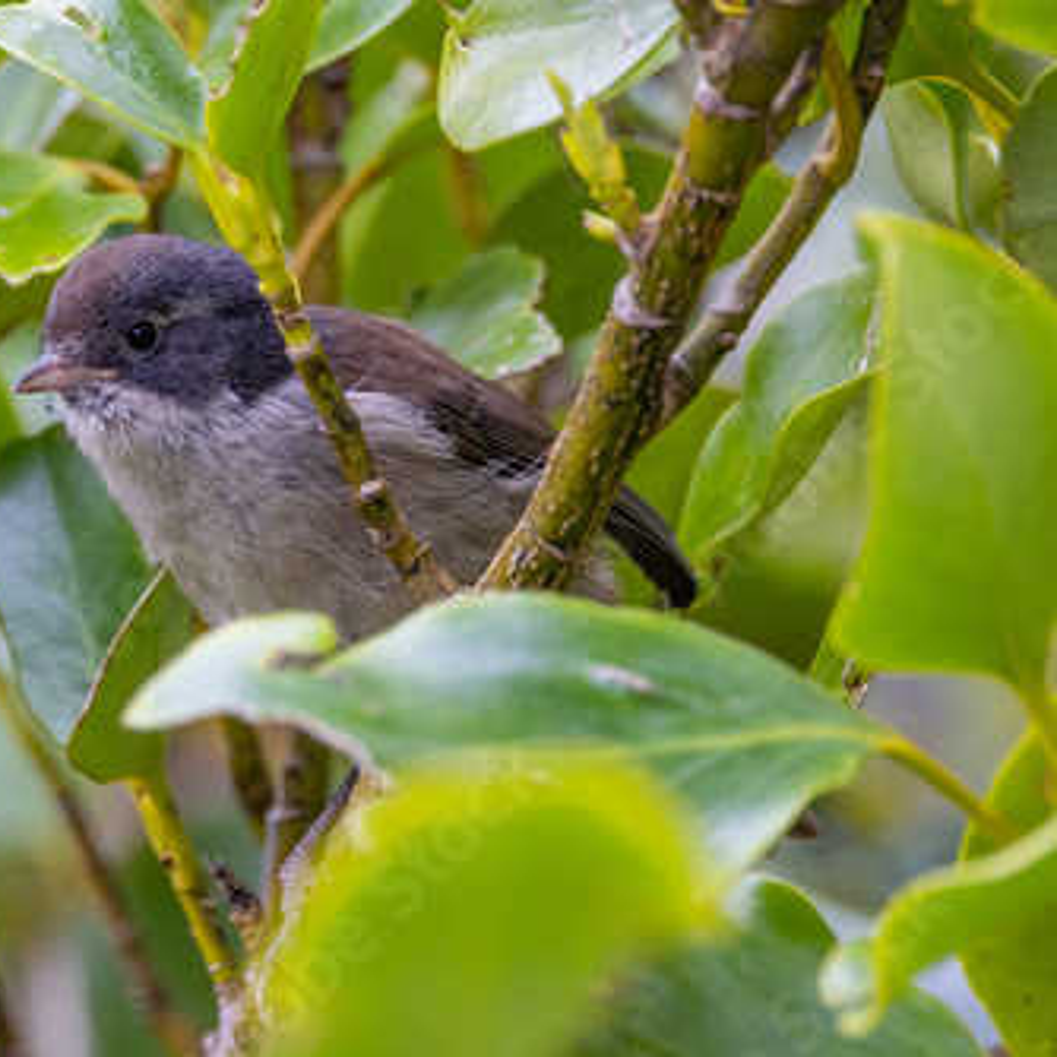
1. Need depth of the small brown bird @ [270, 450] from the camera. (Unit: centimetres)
36.1 cm.
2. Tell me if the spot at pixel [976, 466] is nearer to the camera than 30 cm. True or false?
True.
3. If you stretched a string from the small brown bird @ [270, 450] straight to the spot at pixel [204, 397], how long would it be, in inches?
0.7 in.
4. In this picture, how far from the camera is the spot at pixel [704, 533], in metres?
0.296 m.
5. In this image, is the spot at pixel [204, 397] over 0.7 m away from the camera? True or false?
False.
